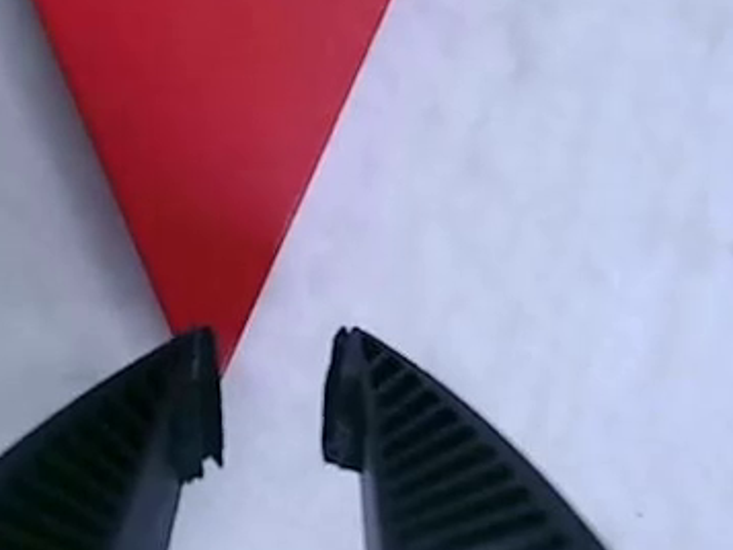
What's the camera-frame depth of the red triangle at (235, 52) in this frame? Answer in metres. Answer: Roughly 0.118 m
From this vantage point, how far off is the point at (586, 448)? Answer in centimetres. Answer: Roughly 15.1 cm
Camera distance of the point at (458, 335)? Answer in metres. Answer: Roughly 0.142 m
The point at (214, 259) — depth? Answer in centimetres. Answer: Roughly 12.4 cm
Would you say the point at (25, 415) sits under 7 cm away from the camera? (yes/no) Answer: No
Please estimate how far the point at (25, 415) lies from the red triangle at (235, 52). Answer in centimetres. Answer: Roughly 6.0 cm
